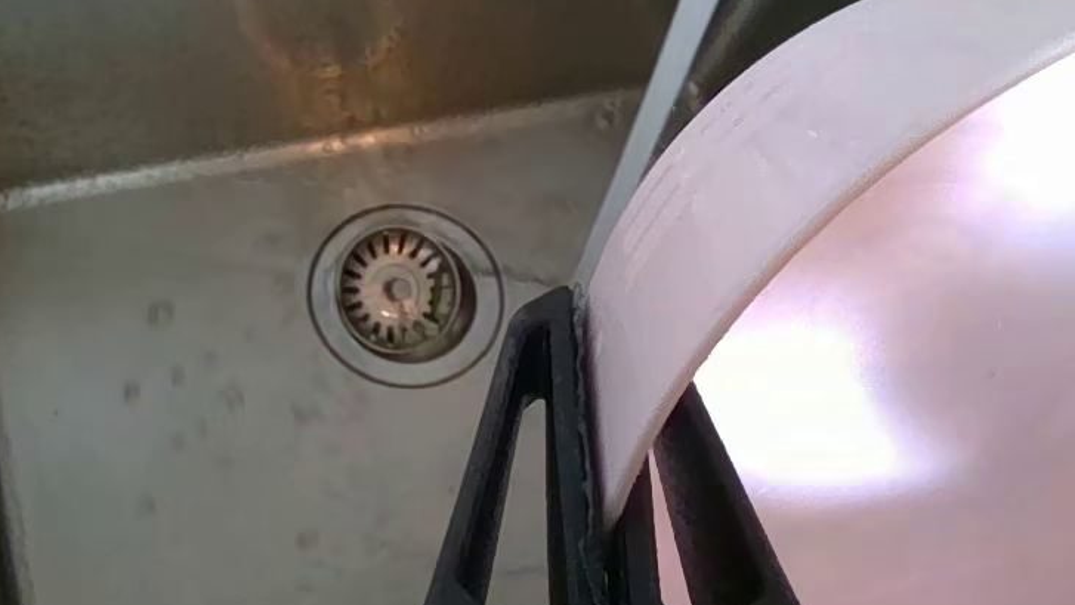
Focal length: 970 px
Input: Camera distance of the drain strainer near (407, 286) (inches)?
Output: 23.0 inches
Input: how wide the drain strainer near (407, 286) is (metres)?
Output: 0.116 metres
